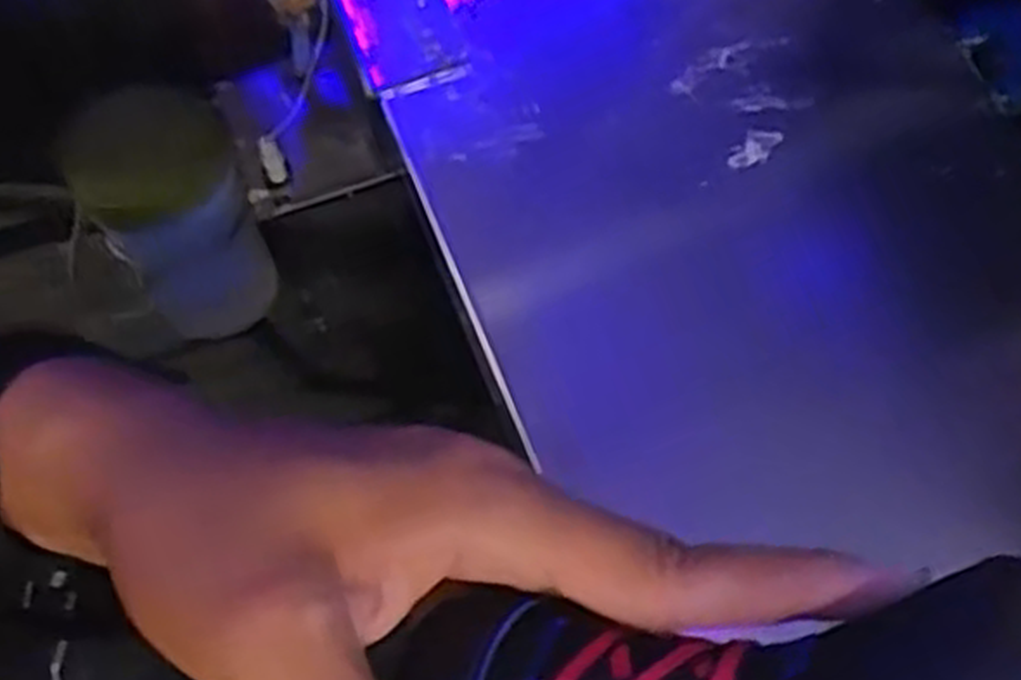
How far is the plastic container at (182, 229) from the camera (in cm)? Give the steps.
Opposite edges: (123, 89), (217, 340)
True size ≈ 13.4 cm
Size in the image = √((217 − 123)² + (340 − 89)²) = 268 px
Focal length ≈ 1090 px
Depth = focal length × true size ÷ size in the image = 1090 × 13.4 ÷ 268 = 54.5 cm
